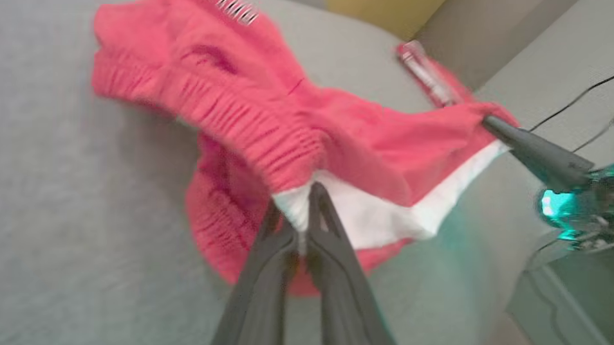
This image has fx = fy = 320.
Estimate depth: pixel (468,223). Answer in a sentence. The camera sees pixel (468,223) at a depth of 0.368 m.
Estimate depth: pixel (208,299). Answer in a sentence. The camera sees pixel (208,299) at a depth of 0.159 m.
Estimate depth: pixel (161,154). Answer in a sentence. The camera sees pixel (161,154) at a depth of 0.187 m.
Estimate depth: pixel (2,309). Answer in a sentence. The camera sees pixel (2,309) at a depth of 0.113 m.
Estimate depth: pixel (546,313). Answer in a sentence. The camera sees pixel (546,313) at a depth of 0.859 m.
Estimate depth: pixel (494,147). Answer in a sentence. The camera sees pixel (494,147) at a depth of 0.259 m.
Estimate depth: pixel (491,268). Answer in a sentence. In this image, the depth of pixel (491,268) is roughly 0.347 m.
